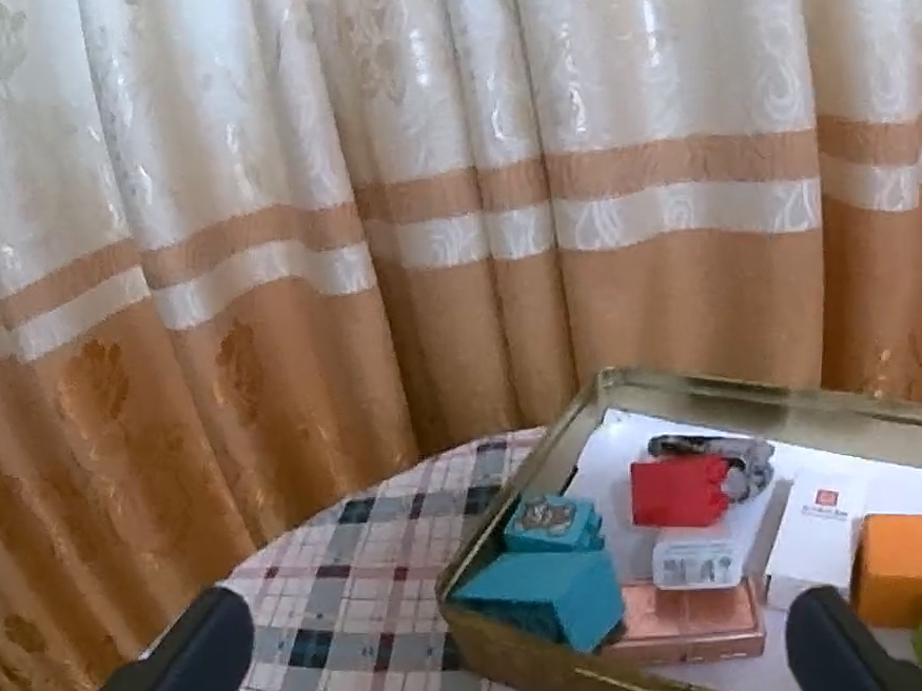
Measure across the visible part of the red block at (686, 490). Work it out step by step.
Physical size ≈ 4.5 cm
Endpoints: (631, 492), (721, 489)
Size in pixels = √((721 - 631)² + (492 - 489)²) = 90 px
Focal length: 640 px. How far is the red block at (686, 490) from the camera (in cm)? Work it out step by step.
Depth = focal length · physical size / size in pixels = 640 · 4.5 / 90 = 32.0 cm
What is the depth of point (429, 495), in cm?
40.3
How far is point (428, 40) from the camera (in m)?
0.369
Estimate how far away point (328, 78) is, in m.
0.387
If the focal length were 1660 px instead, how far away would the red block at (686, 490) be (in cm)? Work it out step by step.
Depth = focal length · physical size / size in pixels = 1660 · 4.5 / 90 = 83.0 cm
